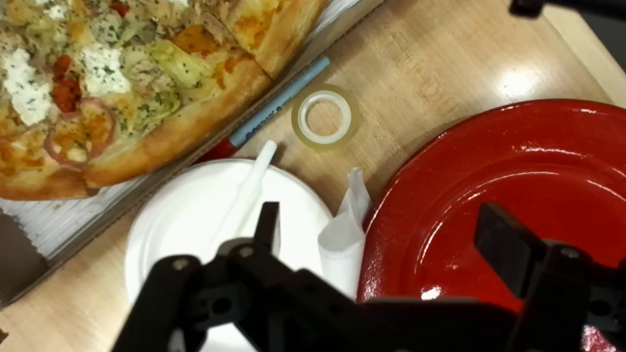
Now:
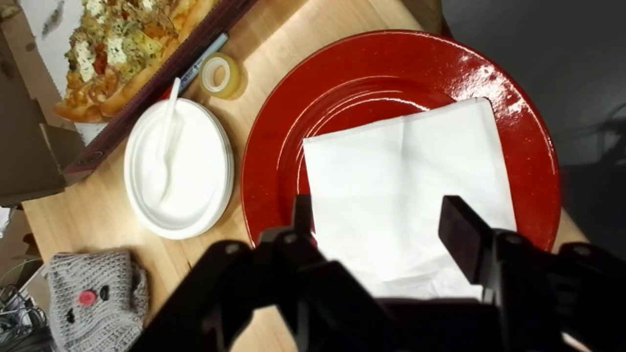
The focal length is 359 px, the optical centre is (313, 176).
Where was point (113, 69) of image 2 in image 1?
[101, 104]
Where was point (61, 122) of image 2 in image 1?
out of view
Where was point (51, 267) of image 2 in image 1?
out of view
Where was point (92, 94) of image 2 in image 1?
[53, 149]
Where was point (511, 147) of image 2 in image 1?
out of view
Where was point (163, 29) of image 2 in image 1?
[217, 40]
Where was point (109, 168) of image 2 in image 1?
[86, 268]
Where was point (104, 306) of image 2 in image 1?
out of view
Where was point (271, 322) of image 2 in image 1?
out of view
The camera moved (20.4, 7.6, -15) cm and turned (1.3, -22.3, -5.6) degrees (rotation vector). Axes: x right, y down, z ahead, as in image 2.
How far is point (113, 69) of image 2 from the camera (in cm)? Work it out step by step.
Match in image 1: (101, 104)
Lens distortion: small
Corrected for the turn = (101, 104) rotated by (-1.3, 22.3, 5.6) degrees = (267, 110)
Disparity in x = 267 - 113 = 154 px
Pixels from centre = 267 - 313 = -46 px
Depth = (focal length * move right - pixels from centre * move ahead) / disparity = (359 * 20.4 - (-46) * (-15)) / 154 = (7323.6 - 690) / 154 = 6633.6 / 154 = 43.1 cm
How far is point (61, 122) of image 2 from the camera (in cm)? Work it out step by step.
Match in image 1: out of view, so can't triangulate
Estimated depth ≈ 49.7 cm
